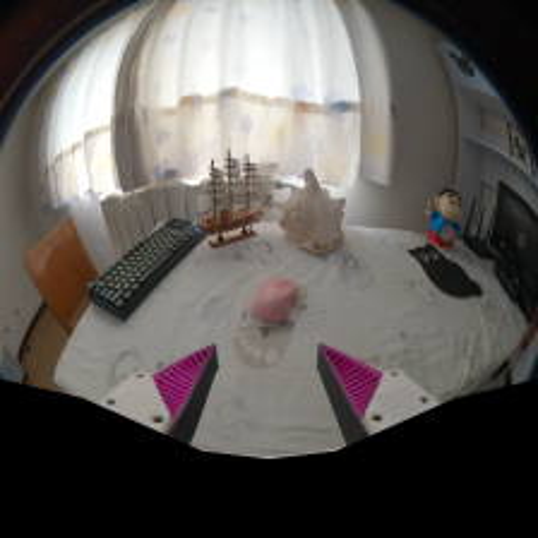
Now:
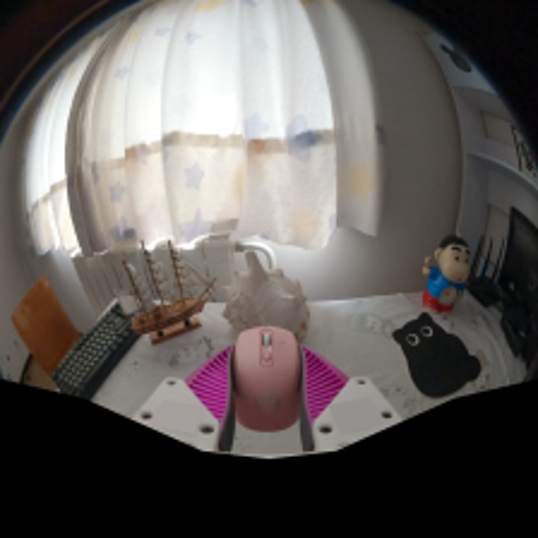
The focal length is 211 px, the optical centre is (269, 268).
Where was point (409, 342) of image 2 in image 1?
[421, 258]
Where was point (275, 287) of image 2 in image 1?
[327, 195]
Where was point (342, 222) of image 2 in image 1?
[362, 172]
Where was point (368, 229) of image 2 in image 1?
[382, 180]
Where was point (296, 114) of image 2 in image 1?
[333, 88]
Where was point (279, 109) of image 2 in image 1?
[320, 83]
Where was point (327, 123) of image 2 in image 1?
[355, 97]
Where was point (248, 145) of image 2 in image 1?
[295, 105]
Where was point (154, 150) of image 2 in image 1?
[208, 102]
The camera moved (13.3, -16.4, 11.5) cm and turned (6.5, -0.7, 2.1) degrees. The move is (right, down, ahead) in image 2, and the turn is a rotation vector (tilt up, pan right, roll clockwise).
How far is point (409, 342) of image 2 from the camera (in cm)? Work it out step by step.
Match in image 1: (421, 258)
Lens distortion: too large to triangulate
Depth ≈ 38.9 cm
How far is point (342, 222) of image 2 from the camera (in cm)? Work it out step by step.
Match in image 1: (362, 172)
Lens distortion: too large to triangulate
Depth ≈ 68.4 cm
